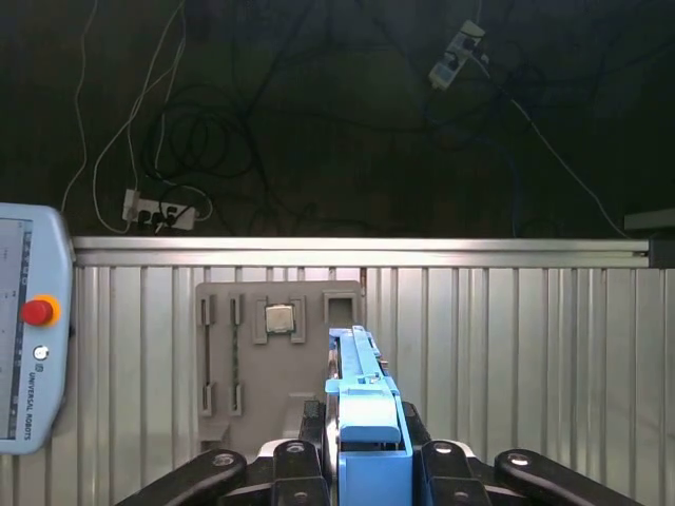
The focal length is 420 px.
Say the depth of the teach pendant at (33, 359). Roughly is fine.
0.49 m.
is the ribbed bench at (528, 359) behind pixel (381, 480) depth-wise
Yep.
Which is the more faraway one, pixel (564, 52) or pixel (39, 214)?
Pixel (564, 52).
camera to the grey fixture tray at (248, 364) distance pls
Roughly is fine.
0.52 m.
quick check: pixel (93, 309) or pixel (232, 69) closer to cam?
Pixel (93, 309).
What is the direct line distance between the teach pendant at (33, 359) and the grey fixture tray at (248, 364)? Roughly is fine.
0.25 m.
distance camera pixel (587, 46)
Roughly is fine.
1.38 m.
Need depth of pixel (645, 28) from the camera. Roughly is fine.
1.39 m.
